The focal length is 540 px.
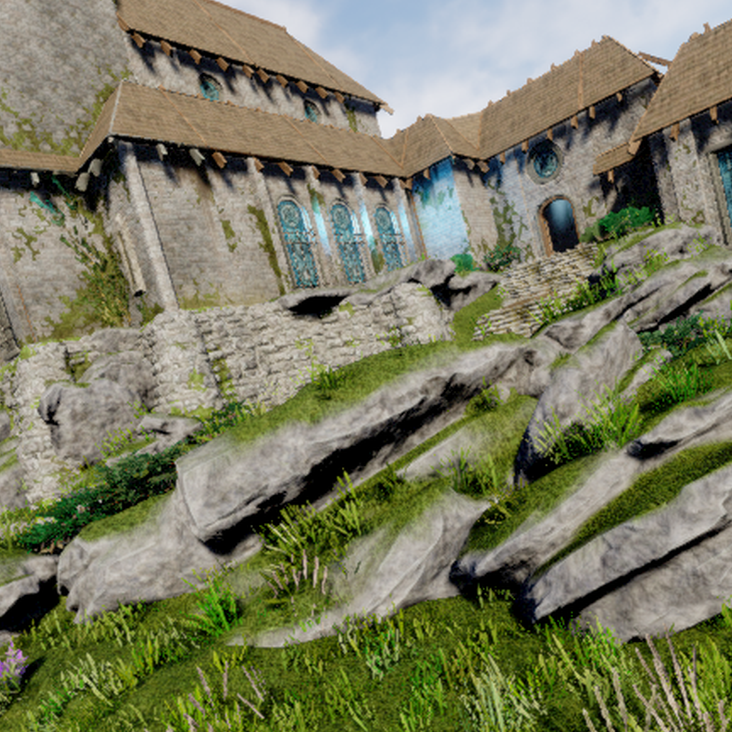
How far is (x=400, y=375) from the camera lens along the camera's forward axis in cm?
1011

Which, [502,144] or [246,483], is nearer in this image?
[246,483]

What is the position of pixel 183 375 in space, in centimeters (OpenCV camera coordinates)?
(-571, 36, 1784)

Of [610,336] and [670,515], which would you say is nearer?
[670,515]

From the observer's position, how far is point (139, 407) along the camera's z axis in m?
18.3

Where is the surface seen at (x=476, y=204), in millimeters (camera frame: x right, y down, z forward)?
(5971, -8456, 28904)

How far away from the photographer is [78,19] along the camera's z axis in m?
22.4

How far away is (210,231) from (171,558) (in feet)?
46.2

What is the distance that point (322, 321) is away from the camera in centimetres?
2155

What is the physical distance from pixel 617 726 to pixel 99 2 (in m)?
28.2

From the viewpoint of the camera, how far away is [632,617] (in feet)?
18.7

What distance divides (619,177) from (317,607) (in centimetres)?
2459

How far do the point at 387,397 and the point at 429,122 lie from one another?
2423cm

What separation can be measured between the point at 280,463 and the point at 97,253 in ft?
50.3

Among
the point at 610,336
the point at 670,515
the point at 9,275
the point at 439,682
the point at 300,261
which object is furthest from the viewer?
the point at 300,261

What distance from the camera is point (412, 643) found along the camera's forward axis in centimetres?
707

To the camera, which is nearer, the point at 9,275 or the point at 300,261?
the point at 9,275

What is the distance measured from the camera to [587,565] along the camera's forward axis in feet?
19.0

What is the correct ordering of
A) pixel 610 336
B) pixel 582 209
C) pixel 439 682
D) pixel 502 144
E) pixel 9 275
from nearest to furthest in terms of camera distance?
pixel 439 682, pixel 610 336, pixel 9 275, pixel 582 209, pixel 502 144

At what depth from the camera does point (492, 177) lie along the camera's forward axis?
29540 millimetres

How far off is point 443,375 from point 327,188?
17.9m

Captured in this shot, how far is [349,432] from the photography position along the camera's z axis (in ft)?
30.8

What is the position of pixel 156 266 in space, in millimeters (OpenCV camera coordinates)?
(-6888, -3232, 19094)
